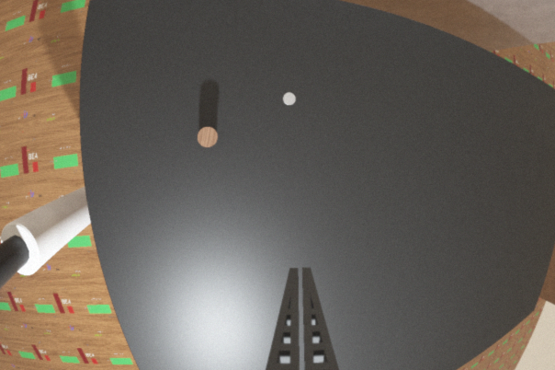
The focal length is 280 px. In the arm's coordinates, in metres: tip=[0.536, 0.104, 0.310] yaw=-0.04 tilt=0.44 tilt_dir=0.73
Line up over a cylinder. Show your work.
Cylinder: pixel (207, 136)
Spot straight below the gripper: (238, 186)
Gap right in the picture ≈ -0.041 m
Gap up in the picture ≈ 0.072 m
Picture right, in the arm's axes = (cos(yaw), sin(yaw)) = (cos(-0.04), sin(-0.04)) = (0.999, -0.040)
Picture up, in the arm's axes = (-sin(yaw), cos(yaw)) = (0.040, 0.999)
Move = gap right × picture right + gap up × picture up = -0.041 × (0.999, -0.040) + 0.072 × (0.040, 0.999) = (-0.038, 0.074) m
Target = tip + move = (0.536, 0.104) + (-0.038, 0.074) = (0.498, 0.178) m
Distance to move = √((-0.038)² + 0.074²) = 0.083 m
Lined up to begin with (within 0.02 m)? 0.083 ≥ 0.02, so no
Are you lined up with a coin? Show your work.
Coin: pixel (288, 98)
Spot straight below the gripper: (238, 186)
Gap right in the picture ≈ 0.078 m
Gap up in the picture ≈ 0.124 m
Picture right, in the arm's axes = (cos(yaw), sin(yaw)) = (cos(-0.04), sin(-0.04)) = (0.999, -0.040)
Picture up, in the arm's axes = (-sin(yaw), cos(yaw)) = (0.040, 0.999)
Move = gap right × picture right + gap up × picture up = 0.078 × (0.999, -0.040) + 0.124 × (0.040, 0.999) = (0.083, 0.121) m
Target = tip + move = (0.536, 0.104) + (0.083, 0.121) = (0.619, 0.225) m
Distance to move = √(0.083² + 0.121²) = 0.147 m
Lined up (within 0.02 m)? 0.147 ≥ 0.02, so no
